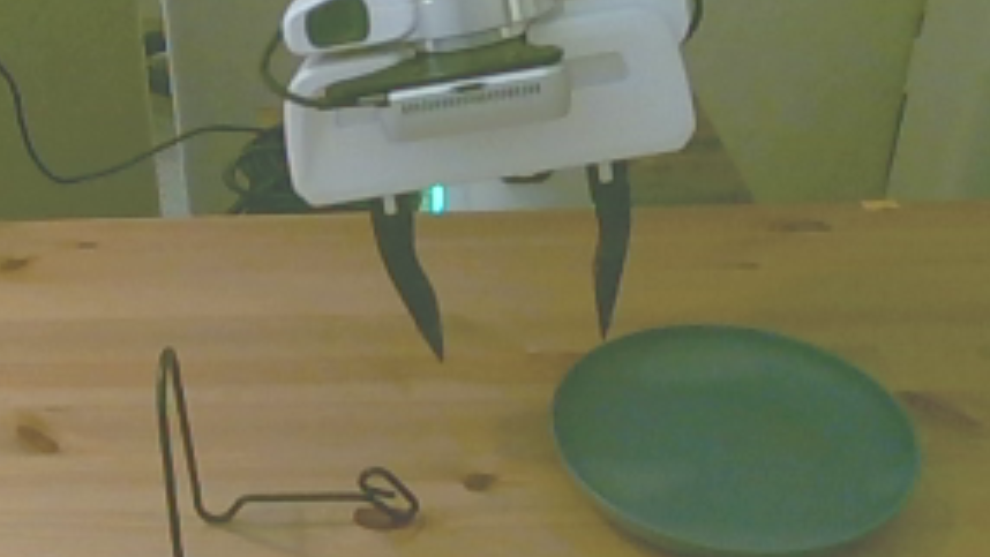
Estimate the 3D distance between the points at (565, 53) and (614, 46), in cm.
2.3
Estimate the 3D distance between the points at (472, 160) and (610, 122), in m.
0.07
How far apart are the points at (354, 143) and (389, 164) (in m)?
0.02
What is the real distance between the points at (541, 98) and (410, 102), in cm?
6.4
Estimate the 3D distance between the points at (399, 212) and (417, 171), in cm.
2.8
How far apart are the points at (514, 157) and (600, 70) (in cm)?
5.8
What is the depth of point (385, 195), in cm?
69.2
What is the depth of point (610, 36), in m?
0.64
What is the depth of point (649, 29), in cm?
63.2
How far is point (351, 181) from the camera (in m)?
0.68
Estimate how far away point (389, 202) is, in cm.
69.4
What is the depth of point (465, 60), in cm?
63.7
